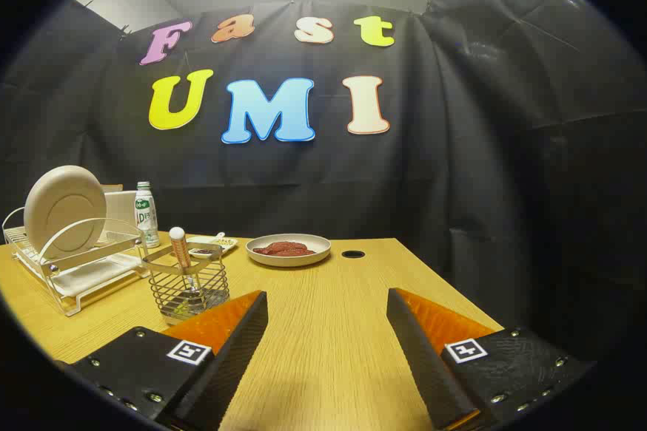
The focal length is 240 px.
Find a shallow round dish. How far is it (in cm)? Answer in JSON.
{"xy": [316, 242], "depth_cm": 59.8}
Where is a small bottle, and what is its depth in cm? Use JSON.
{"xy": [145, 212], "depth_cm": 49.1}
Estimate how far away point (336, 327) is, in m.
0.25
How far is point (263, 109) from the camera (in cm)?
81.8
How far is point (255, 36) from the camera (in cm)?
80.0
